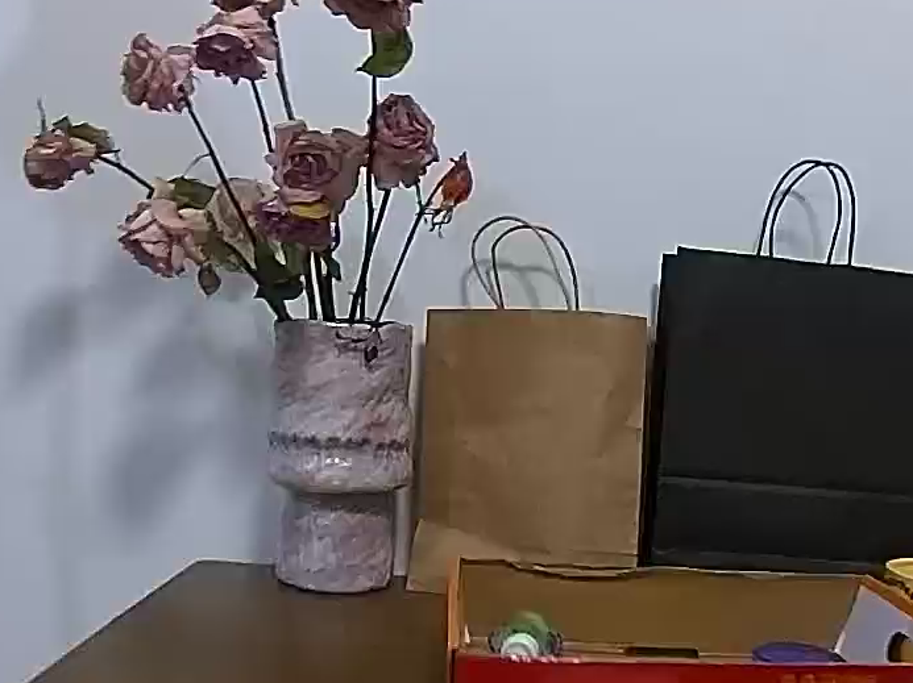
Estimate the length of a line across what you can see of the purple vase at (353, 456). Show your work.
True size ~ 12.4 cm
Opposite edges: (269, 456), (410, 457)
Size in the image = sqrt((410 - 269)**2 + (457 - 456)**2) = 141 px
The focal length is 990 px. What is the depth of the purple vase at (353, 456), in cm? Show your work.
Distance = focal length * true size / size in the image = 990 * 12.4 / 141 = 87.1 cm
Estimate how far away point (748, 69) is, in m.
0.892
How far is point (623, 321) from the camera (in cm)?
87.3
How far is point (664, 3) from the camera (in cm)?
88.3
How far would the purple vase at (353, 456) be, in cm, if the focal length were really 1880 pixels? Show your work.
Distance = focal length * true size / size in the image = 1880 * 12.4 / 141 = 165.3 cm
